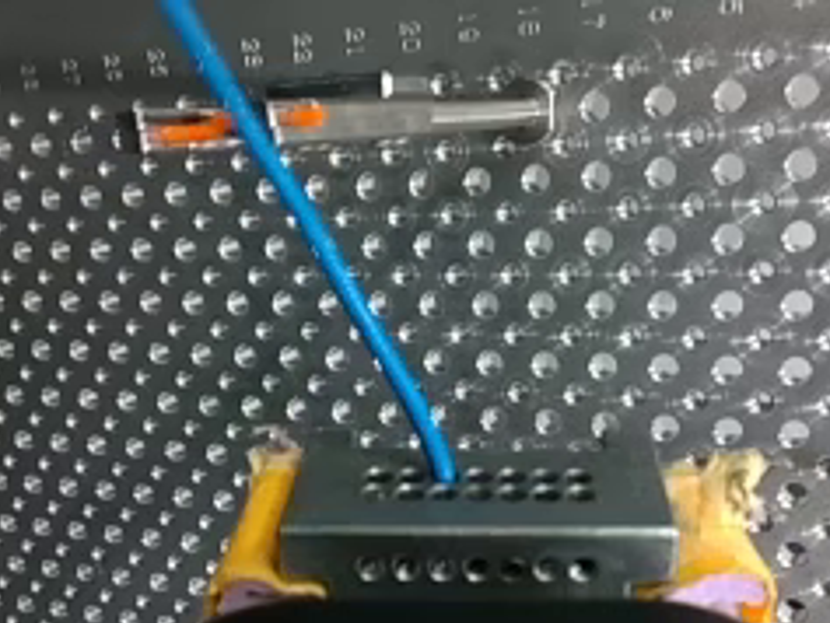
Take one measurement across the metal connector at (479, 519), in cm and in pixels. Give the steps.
Real size ≈ 4.3 cm
Endpoints: (281, 519), (670, 519)
Size in the image = 670 - 281 = 389 px
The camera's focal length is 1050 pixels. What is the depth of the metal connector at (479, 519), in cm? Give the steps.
Depth = focal length * real size / size in the image = 1050 * 4.3 / 389 = 11.6 cm
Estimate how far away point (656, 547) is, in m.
0.113
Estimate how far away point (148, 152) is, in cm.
38.3
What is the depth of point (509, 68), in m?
0.326
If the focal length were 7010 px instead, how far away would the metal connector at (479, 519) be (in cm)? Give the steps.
Depth = focal length * real size / size in the image = 7010 * 4.3 / 389 = 77.5 cm
